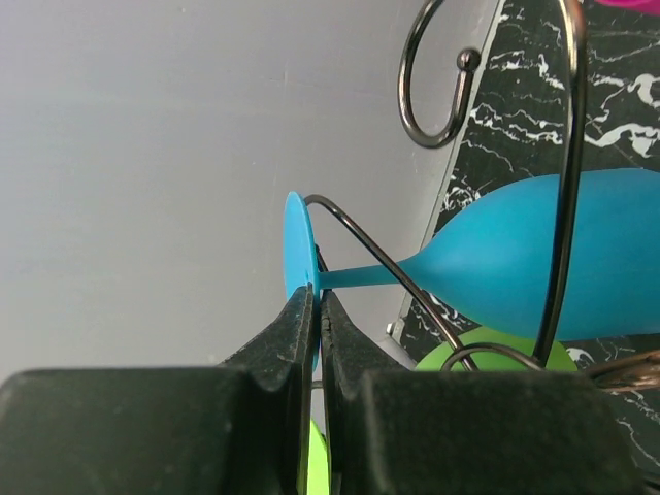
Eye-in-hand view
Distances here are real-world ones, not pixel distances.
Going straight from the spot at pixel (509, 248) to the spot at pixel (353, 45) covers 35.8 cm.
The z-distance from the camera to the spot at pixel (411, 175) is 55.8 cm.
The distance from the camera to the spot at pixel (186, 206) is 44.9 cm.
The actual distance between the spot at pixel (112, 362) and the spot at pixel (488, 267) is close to 48.2 cm.
